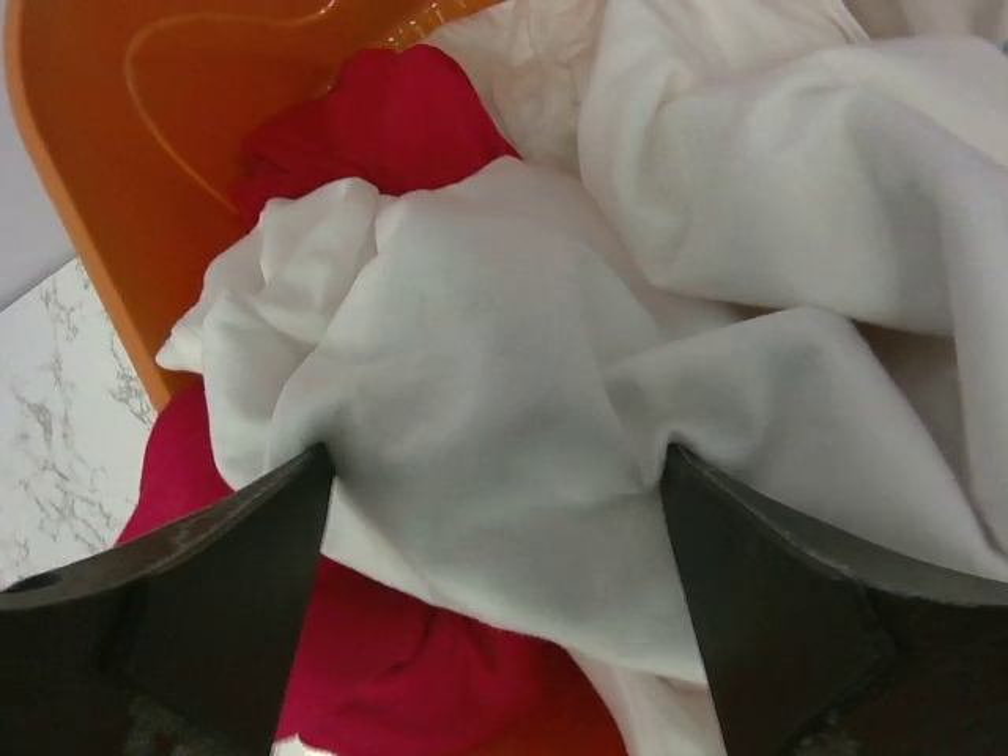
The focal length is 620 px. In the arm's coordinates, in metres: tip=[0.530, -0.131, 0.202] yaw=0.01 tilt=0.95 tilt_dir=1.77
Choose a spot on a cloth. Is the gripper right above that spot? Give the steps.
Cloth: at (394, 673)
Going straight down, the gripper lands at: (493, 465)
Gap right in the picture ≈ -0.032 m
Gap up in the picture ≈ -0.058 m
Picture right, in the arm's axes = (cos(yaw), sin(yaw)) = (cos(0.01), sin(0.01)) = (1.000, 0.010)
Picture up, in the arm's axes = (-sin(yaw), cos(yaw)) = (-0.010, 1.000)
Move = gap right · picture right + gap up · picture up = -0.032 · (1.000, 0.010) + (-0.058) · (-0.010, 1.000) = (-0.031, -0.058) m
Goal = tip + move = (0.530, -0.131) + (-0.031, -0.058) = (0.499, -0.189) m
Length of the move = √((-0.031)² + (-0.058)²) = 0.066 m
Lined up (within 0.02 m)? 0.066 ≥ 0.02, so no
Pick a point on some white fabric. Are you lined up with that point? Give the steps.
White fabric: at (492, 370)
Going straight down, the gripper lands at: (493, 465)
Gap right in the picture ≈ 0.002 m
Gap up in the picture ≈ 0.023 m
Picture right, in the arm's axes = (cos(yaw), sin(yaw)) = (cos(0.01), sin(0.01)) = (1.000, 0.010)
Picture up, in the arm's axes = (-sin(yaw), cos(yaw)) = (-0.010, 1.000)
Move = gap right · picture right + gap up · picture up = 0.002 · (1.000, 0.010) + 0.023 · (-0.010, 1.000) = (0.002, 0.023) m
Goal = tip + move = (0.530, -0.131) + (0.002, 0.023) = (0.532, -0.108) m
Length of the move = √(0.002² + 0.023²) = 0.023 m
Lined up (within 0.02 m)? 0.023 ≥ 0.02, so no
